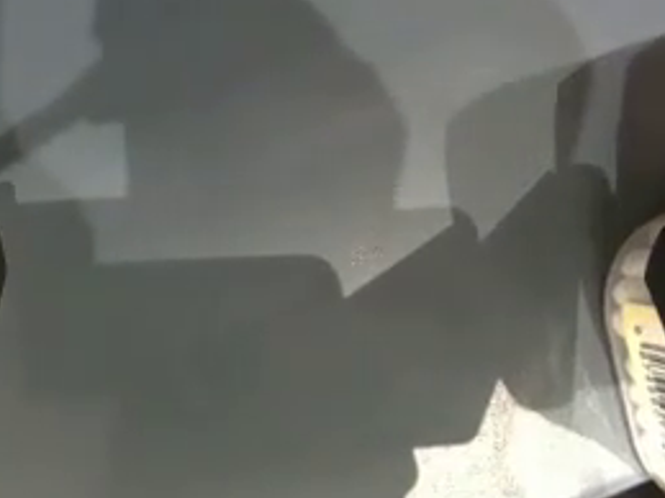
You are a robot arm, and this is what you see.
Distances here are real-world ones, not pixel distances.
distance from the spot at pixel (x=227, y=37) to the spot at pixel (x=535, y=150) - 2 inches
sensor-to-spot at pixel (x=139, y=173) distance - 5 inches
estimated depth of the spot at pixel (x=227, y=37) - 6 inches
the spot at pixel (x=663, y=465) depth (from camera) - 6 inches
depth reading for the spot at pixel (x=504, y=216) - 6 inches
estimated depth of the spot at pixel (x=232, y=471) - 6 inches
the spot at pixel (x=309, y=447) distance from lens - 6 inches
